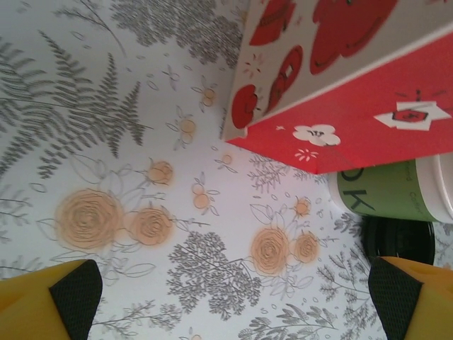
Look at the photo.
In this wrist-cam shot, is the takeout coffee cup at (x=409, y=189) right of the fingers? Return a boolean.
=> True
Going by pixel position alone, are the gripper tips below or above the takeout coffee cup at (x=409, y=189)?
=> In the photo, the gripper tips are below the takeout coffee cup at (x=409, y=189).
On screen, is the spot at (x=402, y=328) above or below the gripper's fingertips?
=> The spot at (x=402, y=328) appears below the gripper's fingertips in the image.
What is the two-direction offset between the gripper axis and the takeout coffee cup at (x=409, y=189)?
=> The alignment correction needed for the takeout coffee cup at (x=409, y=189) in the tool frame is 5.3 in right and 1.2 in down.
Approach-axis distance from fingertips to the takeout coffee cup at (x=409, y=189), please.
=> The takeout coffee cup at (x=409, y=189) is 4.4 in ahead.
